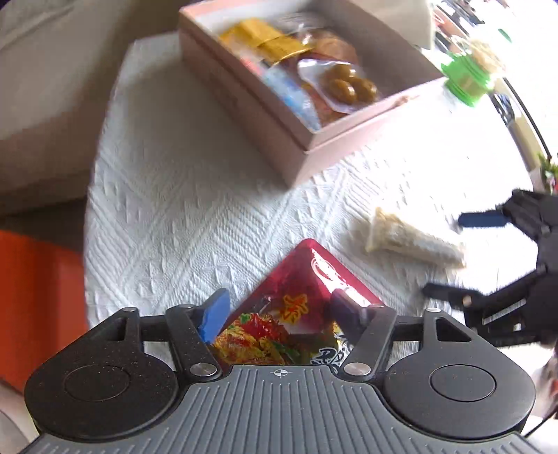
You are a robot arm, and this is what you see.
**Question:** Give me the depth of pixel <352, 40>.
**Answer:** Maybe 23.9cm.

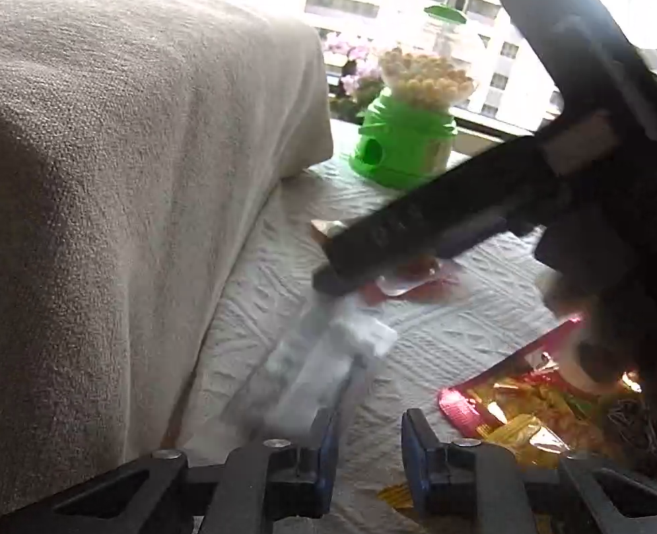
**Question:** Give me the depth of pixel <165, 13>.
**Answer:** Maybe 13.8cm.

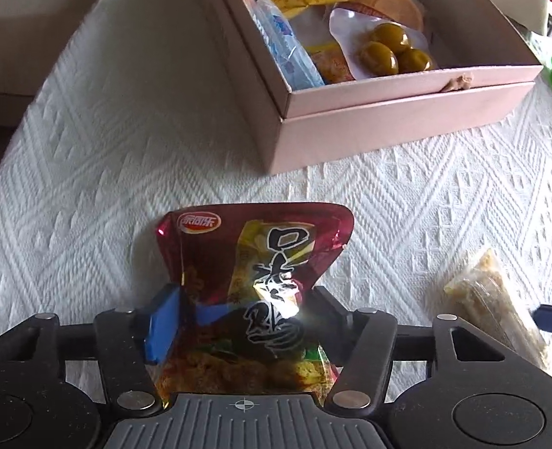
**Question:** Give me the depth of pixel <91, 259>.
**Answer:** Maybe 18.0cm.

